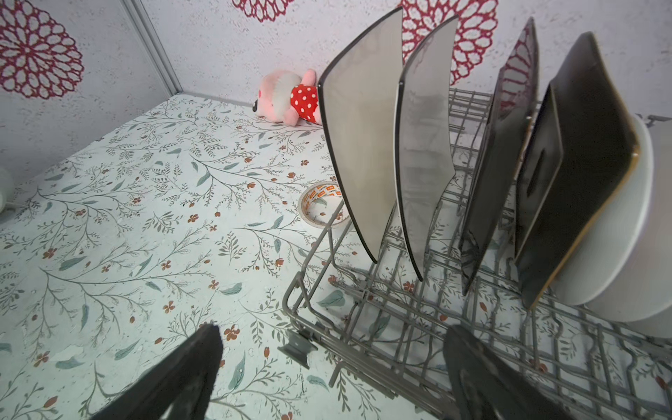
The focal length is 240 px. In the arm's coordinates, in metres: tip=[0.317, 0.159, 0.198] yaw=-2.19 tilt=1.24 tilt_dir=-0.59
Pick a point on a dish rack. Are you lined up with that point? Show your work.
Dish rack: pixel (600, 368)
Going straight down, the gripper lands at: (346, 401)
Offset right in the image ≈ 0.252 m
Offset up in the image ≈ 0.021 m
Image right, in the arm's axes = (cos(yaw), sin(yaw)) = (cos(-2.19), sin(-2.19)) = (-0.580, -0.814)
Image up, in the arm's axes = (-sin(yaw), cos(yaw)) = (0.814, -0.580)
Move = offset right × image right + offset up × image up = 0.252 × (-0.580, -0.814) + 0.021 × (0.814, -0.580) = (-0.129, -0.217) m
Target = tip + move = (0.317, 0.159) + (-0.129, -0.217) = (0.188, -0.058) m
Distance to move = √((-0.129)² + (-0.217)²) = 0.252 m
Lined up (within 0.02 m)? 0.252 ≥ 0.02, so no
